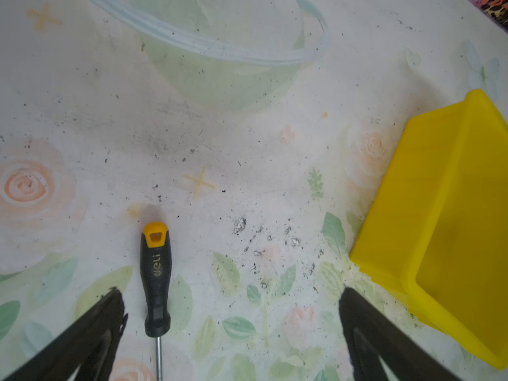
In a per-half count of items, which half's total, right or left, does the screwdriver near (155, 277) add to?

left

Pulling the bin near (471, 209) toward the side edge of the photo it's closest to: right or left?

right

